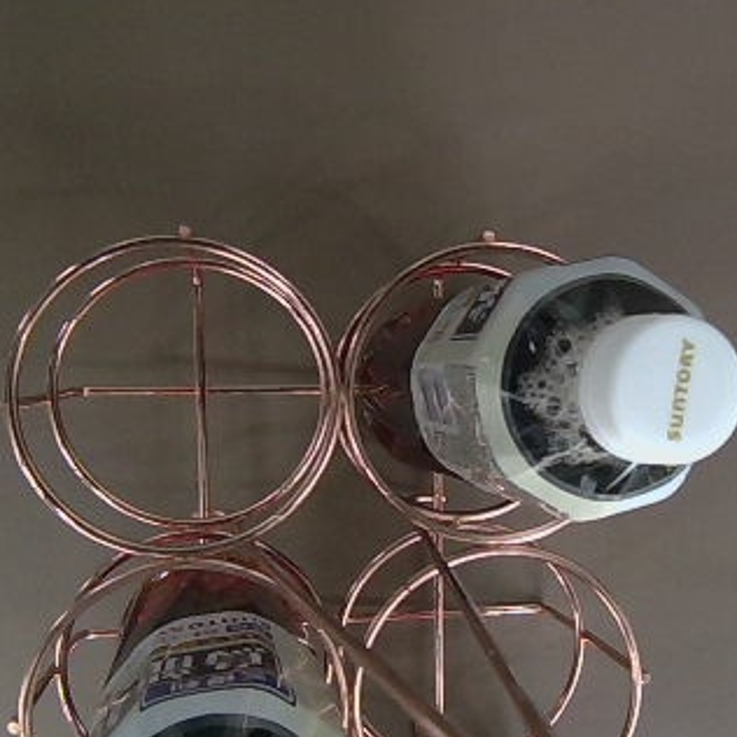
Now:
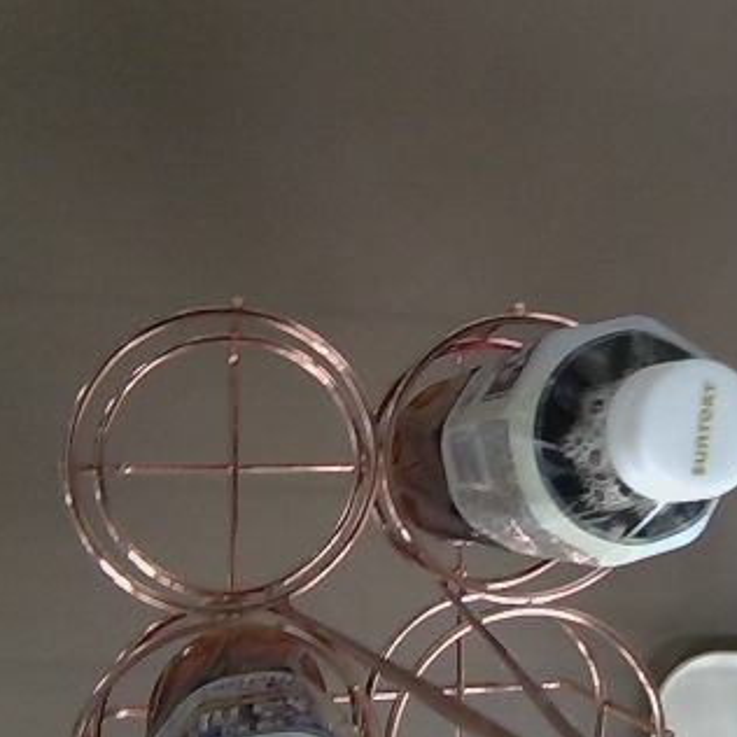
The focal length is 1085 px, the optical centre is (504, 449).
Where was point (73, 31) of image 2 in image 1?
out of view
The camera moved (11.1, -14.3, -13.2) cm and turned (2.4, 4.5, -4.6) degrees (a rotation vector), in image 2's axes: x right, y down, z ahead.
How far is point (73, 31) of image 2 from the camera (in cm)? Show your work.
Same point in image 1: out of view, so can't triangulate
Estimated depth ~ 53.5 cm
